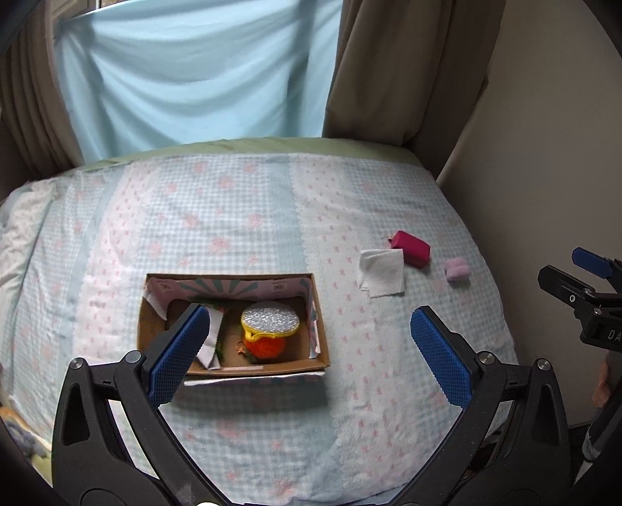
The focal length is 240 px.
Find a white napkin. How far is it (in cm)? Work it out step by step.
Pixel: (381, 267)
Edges: (379, 249), (381, 296)
Size in the image = sqrt((381 - 379)^2 + (296 - 249)^2) = 47 px
Real size ≈ 10.6 cm
Distance from the camera = focal length * real size / size in the image = 240 * 10.6 / 47 = 54.1 cm
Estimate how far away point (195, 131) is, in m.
0.91
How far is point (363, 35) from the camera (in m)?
0.53
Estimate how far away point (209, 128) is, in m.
0.93
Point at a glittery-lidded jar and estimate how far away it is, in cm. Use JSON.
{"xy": [266, 318], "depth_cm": 39.6}
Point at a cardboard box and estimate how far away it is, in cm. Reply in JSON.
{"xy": [169, 294], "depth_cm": 41.8}
